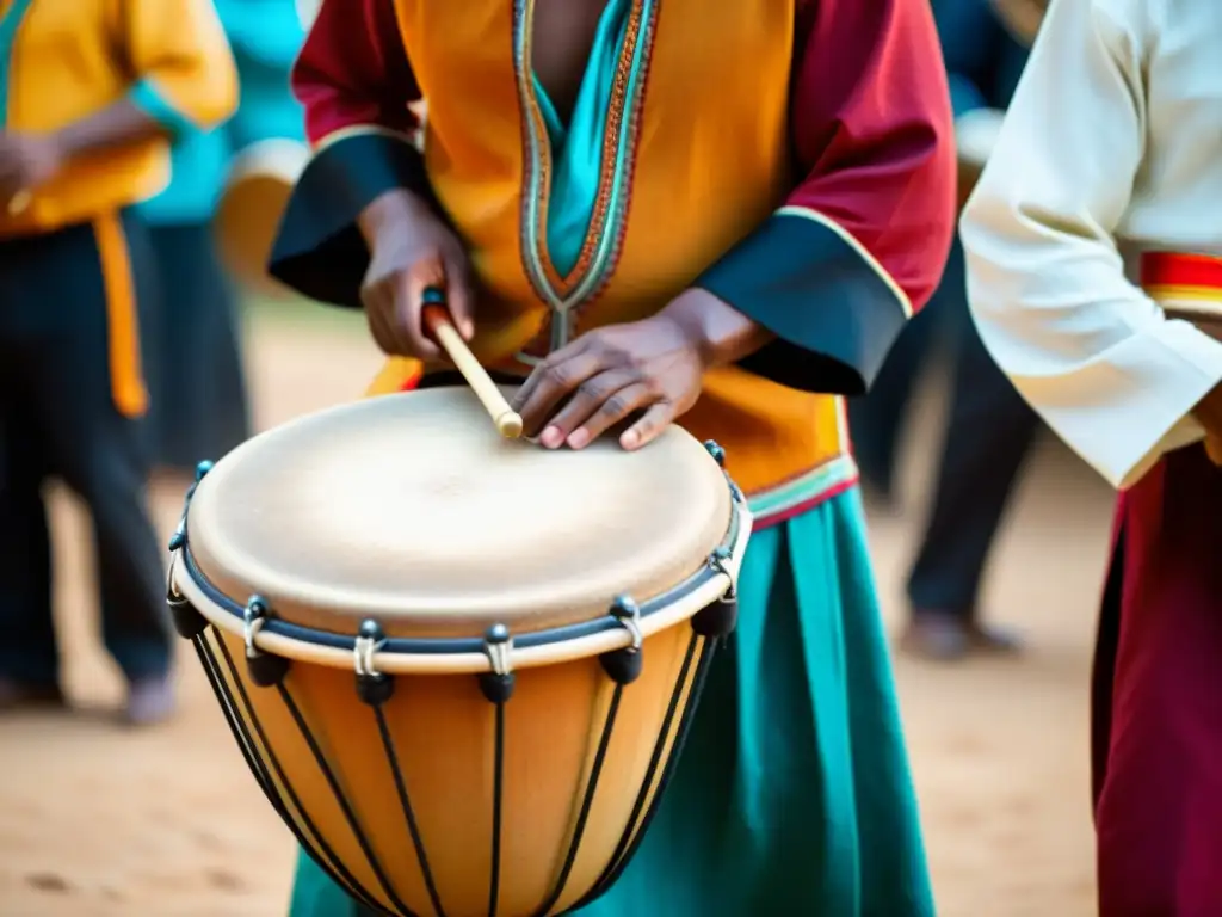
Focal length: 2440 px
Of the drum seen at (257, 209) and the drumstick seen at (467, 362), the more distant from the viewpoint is the drum.
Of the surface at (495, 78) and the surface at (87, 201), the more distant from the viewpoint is the surface at (87, 201).
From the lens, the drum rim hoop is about 1.4 m away.
